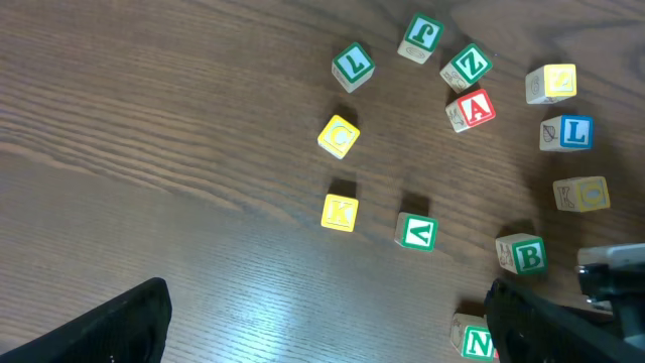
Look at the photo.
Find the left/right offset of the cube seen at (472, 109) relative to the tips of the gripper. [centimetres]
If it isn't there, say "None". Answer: 13.8 cm to the right
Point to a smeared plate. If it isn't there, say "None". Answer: None
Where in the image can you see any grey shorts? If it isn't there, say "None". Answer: None
